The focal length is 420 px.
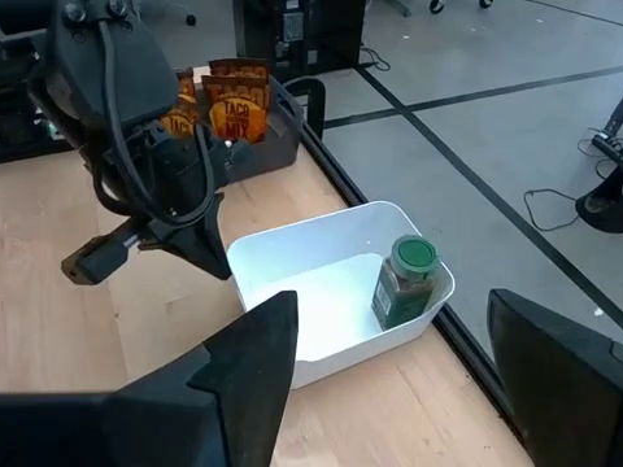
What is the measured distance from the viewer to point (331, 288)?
0.48m

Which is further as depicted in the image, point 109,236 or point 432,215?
point 432,215

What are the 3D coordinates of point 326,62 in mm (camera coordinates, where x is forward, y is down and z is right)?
(2513, -1018, 94)

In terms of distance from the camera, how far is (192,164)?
0.997 feet

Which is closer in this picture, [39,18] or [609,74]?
[39,18]

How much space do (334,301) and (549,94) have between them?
2741mm

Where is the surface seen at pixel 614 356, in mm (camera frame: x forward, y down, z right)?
(67, 21, 52)

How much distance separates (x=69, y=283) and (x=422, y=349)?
38.4 centimetres

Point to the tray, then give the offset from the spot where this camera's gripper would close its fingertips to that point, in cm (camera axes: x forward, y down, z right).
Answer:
(322, 305), offset (35.3, 6.0, -0.8)

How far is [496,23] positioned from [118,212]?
12.376 ft

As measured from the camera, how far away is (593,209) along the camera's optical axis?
5.732ft

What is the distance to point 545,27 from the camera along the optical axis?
3285 millimetres

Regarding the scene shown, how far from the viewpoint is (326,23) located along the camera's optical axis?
2.35 m

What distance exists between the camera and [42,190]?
57.0 cm

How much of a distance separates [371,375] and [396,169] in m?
1.64

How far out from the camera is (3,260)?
0.49 m

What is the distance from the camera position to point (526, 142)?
85.63 inches

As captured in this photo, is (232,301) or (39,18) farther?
(232,301)
